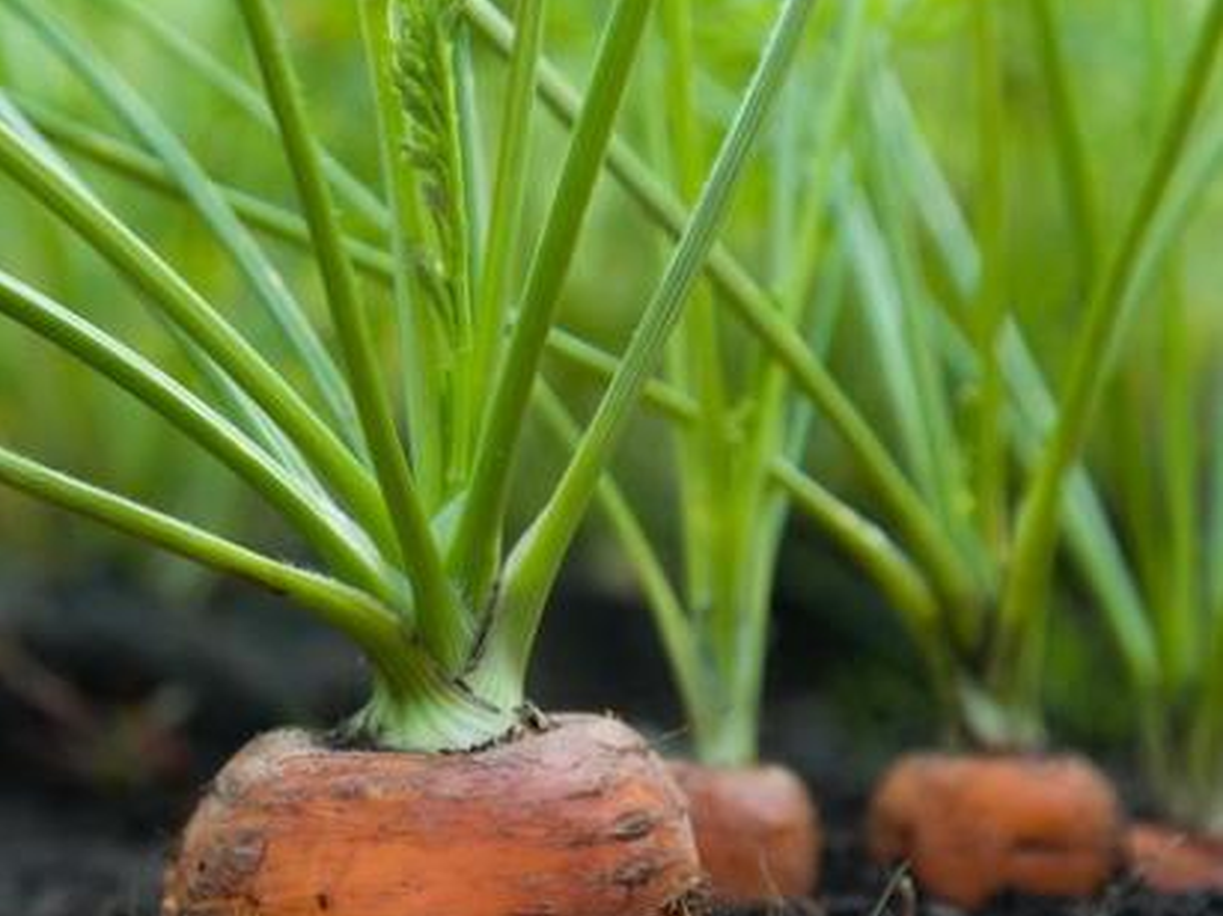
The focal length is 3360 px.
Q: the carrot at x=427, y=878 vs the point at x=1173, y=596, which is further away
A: The point at x=1173, y=596 is more distant.
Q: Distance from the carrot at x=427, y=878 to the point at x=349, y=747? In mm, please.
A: About 16 mm.
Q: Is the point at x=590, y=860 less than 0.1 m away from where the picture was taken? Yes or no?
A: no
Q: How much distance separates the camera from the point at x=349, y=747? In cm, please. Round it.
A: 29 cm or so.
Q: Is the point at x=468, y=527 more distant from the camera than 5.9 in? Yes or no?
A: yes
